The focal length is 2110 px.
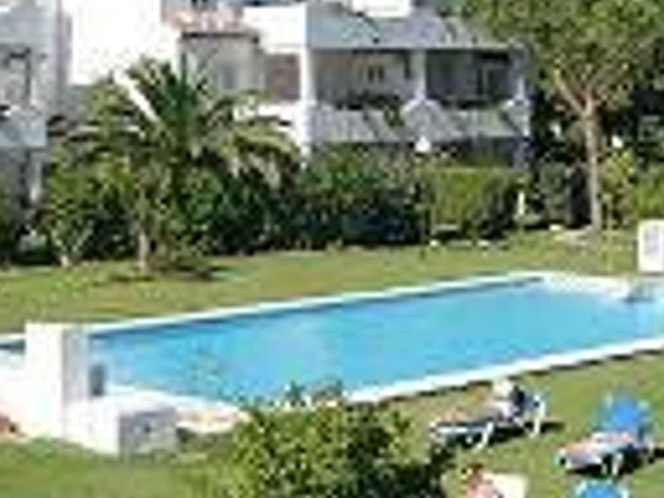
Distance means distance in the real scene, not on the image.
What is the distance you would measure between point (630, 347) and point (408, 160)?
25.5m

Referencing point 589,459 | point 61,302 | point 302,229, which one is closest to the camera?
point 589,459

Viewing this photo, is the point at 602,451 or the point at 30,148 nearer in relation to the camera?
the point at 602,451

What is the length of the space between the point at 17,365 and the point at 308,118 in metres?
30.3

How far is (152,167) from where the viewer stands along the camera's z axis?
162 feet

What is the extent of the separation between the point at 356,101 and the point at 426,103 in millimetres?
2060

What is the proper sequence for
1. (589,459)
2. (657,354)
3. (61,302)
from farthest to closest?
(61,302), (657,354), (589,459)

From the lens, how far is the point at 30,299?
144ft

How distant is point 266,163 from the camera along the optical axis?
50995 mm

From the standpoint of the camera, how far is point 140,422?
88.1ft

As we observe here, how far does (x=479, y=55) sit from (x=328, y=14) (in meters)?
7.11

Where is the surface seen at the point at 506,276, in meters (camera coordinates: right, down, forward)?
(3.91, 0.63, 47.46)

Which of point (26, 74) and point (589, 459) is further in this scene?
point (26, 74)

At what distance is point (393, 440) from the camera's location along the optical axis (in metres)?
14.0

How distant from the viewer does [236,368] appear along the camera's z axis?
119ft

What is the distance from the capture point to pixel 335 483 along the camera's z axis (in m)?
13.5

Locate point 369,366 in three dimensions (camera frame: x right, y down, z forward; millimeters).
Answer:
(654, 2015, 36444)

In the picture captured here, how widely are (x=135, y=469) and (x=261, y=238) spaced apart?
2833cm

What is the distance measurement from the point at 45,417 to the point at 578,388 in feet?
27.5

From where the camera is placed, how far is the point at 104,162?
50508mm

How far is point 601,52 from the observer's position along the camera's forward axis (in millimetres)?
58366

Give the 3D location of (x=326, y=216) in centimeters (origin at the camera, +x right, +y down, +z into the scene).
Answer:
(-13, -86, 5545)

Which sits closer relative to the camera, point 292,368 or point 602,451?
point 602,451
